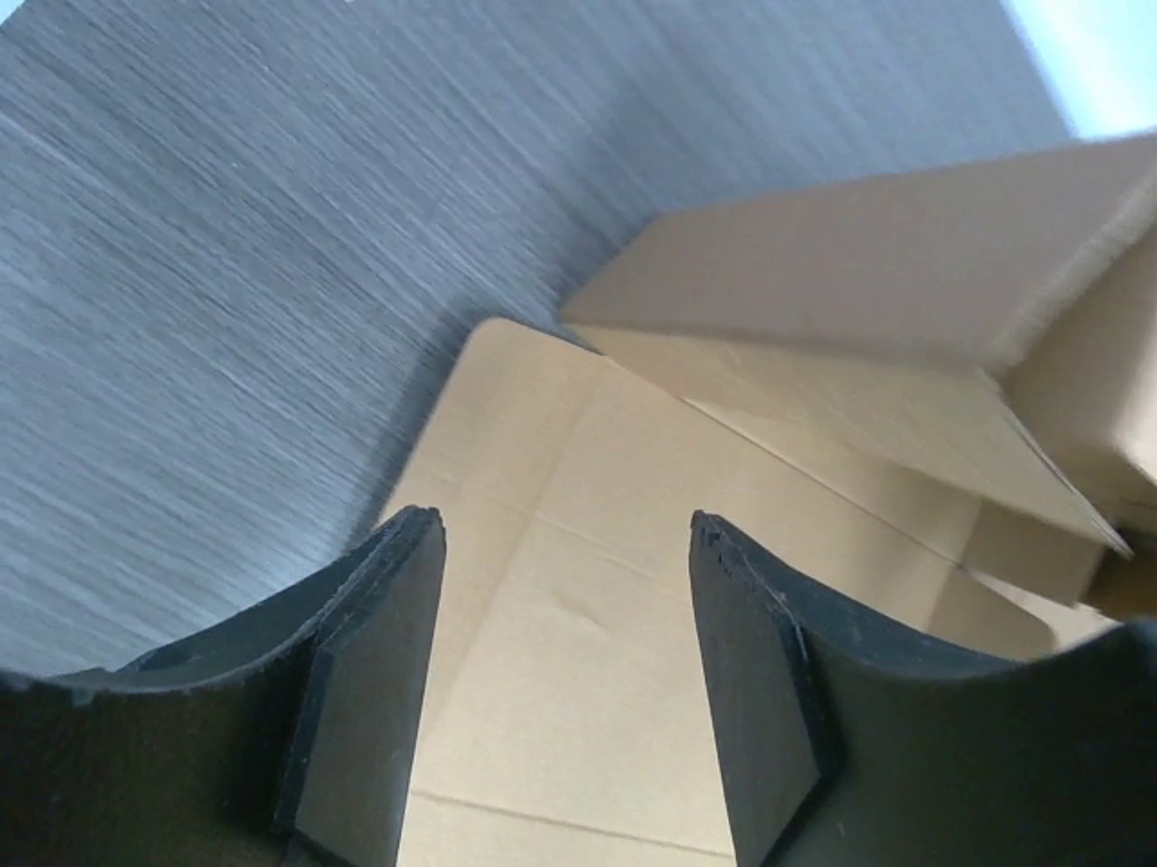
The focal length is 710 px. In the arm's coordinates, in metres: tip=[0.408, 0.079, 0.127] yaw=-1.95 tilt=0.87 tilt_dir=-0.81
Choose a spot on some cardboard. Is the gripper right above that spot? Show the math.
Cardboard: pixel (930, 316)
Where the gripper would land: (423, 456)
Gap right in the picture ~ 0.052 m
Gap up in the picture ~ 0.042 m
Picture right, in the arm's axes = (cos(yaw), sin(yaw)) = (cos(-1.95), sin(-1.95)) = (-0.370, -0.929)
Picture up, in the arm's axes = (-sin(yaw), cos(yaw)) = (0.929, -0.370)
Move = gap right * picture right + gap up * picture up = 0.052 * (-0.370, -0.929) + 0.042 * (0.929, -0.370) = (0.020, -0.064) m
Goal = tip + move = (0.408, 0.079) + (0.020, -0.064) = (0.428, 0.015) m
Length of the move = sqrt(0.020**2 + (-0.064)**2) = 0.067 m
Lined up (within 0.02 m)? 0.067 >= 0.02, so no
